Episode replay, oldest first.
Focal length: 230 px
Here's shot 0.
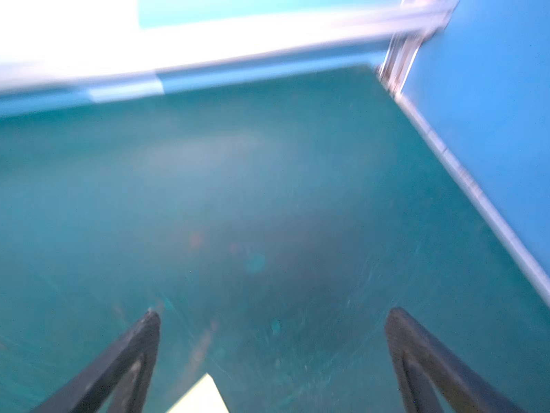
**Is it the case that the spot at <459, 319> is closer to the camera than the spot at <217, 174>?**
yes

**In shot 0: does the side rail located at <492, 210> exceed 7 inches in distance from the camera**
yes

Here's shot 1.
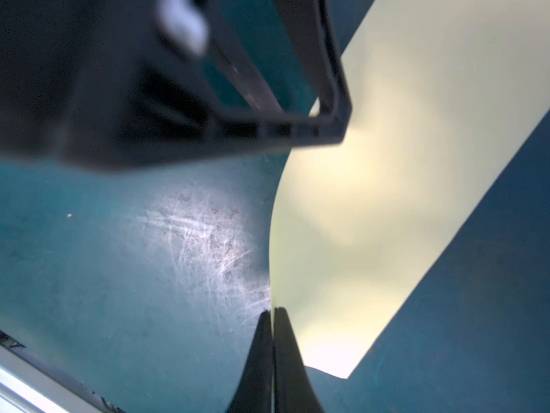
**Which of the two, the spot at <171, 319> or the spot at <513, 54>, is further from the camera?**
the spot at <171, 319>

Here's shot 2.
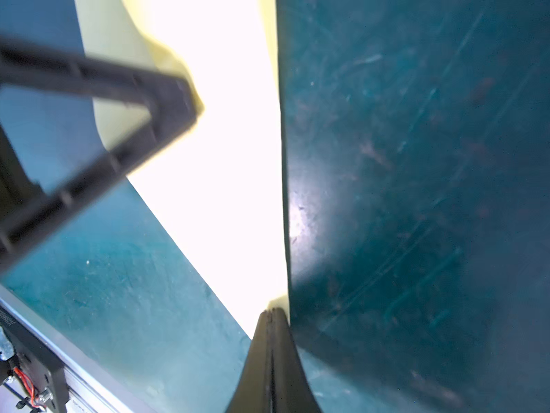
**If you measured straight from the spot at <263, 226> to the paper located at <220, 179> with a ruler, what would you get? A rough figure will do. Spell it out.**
one inch

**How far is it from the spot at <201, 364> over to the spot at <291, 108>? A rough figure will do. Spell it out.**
five inches

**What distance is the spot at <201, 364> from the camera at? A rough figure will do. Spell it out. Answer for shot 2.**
five inches

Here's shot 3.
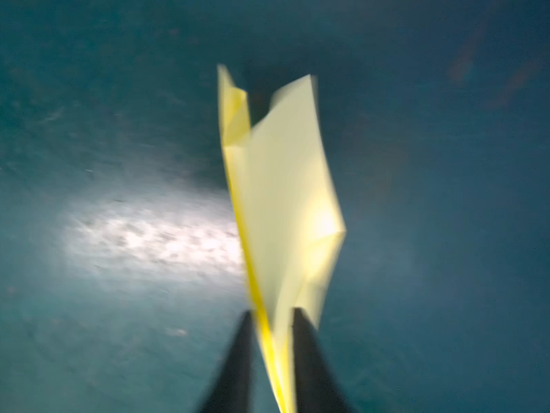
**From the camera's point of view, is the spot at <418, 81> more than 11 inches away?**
no

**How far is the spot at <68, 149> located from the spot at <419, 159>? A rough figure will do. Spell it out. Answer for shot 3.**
nine inches

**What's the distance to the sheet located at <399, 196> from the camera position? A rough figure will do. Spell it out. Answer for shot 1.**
five inches

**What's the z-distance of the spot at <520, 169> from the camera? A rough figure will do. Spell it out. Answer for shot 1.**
five inches

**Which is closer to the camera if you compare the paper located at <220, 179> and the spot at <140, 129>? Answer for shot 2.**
the spot at <140, 129>

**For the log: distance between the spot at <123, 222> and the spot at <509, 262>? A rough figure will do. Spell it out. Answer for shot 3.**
thirteen inches

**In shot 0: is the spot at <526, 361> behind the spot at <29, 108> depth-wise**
no

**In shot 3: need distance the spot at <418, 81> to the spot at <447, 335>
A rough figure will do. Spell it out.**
nine inches

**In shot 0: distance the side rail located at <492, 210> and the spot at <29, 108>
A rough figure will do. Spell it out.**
twenty-six inches

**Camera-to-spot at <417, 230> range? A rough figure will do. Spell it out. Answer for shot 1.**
five inches

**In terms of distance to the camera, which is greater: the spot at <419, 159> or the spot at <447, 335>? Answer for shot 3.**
the spot at <447, 335>

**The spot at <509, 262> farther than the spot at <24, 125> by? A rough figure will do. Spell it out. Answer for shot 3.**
four inches

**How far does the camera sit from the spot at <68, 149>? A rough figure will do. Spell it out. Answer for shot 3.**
five inches

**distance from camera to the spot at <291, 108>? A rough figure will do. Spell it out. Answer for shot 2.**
three inches

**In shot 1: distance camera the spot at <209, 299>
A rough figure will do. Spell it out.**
six inches

